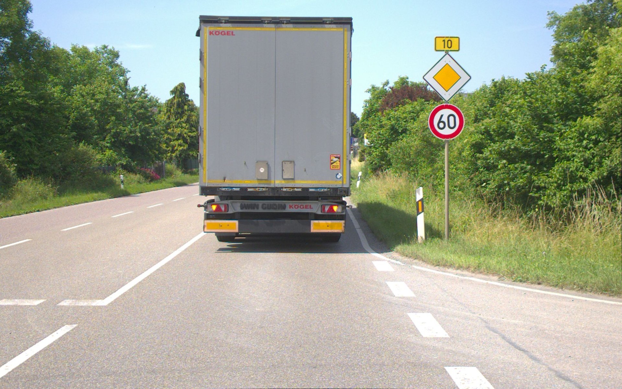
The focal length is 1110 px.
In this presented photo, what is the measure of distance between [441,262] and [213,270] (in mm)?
3424

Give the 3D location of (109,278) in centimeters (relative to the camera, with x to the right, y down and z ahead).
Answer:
(-262, 115, 1454)

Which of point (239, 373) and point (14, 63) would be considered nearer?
point (239, 373)

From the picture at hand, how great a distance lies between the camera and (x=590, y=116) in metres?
24.1

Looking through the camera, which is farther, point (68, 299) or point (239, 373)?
point (68, 299)

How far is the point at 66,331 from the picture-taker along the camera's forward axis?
10.1m

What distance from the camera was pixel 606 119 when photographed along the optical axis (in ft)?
74.6

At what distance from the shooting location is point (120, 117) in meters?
66.3

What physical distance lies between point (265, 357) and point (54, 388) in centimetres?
185

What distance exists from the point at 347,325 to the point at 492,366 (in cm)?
235

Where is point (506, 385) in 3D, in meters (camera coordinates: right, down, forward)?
(1.36, 1.33, 7.66)

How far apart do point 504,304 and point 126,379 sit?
555 cm

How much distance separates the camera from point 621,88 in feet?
71.5

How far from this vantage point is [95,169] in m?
54.2

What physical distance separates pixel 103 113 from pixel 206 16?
5099 cm

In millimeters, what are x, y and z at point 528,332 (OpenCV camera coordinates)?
(2012, 1290, 10186)

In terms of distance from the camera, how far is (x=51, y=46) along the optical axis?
50.6 m

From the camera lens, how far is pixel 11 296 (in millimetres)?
12654

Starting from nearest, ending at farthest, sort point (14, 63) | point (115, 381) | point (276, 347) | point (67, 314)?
point (115, 381) → point (276, 347) → point (67, 314) → point (14, 63)

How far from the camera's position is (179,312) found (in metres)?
11.4

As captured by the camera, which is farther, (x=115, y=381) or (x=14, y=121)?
(x=14, y=121)

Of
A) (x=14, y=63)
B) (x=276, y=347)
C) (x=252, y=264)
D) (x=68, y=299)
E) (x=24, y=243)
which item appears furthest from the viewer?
(x=14, y=63)

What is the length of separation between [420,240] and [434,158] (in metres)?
28.7
